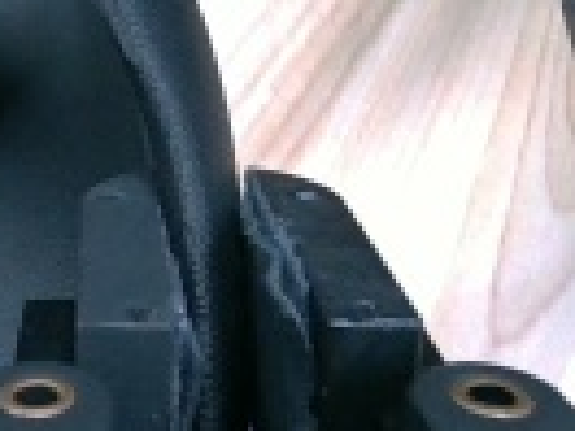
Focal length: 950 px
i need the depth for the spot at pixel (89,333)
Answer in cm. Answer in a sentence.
The z-distance from the camera to the spot at pixel (89,333) is 7.4 cm.
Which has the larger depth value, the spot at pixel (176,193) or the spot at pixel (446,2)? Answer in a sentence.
In this photo, of the spot at pixel (176,193) and the spot at pixel (446,2), the more distant one is the spot at pixel (446,2).
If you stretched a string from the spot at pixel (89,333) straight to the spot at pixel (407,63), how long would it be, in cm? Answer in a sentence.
The straight-line distance between the spot at pixel (89,333) and the spot at pixel (407,63) is 12.6 cm.
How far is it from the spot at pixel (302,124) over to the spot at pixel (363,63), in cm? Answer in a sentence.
The spot at pixel (363,63) lies at a distance from the spot at pixel (302,124) of about 1.9 cm.
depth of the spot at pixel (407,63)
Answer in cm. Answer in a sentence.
The photo places the spot at pixel (407,63) at a depth of 18.8 cm.
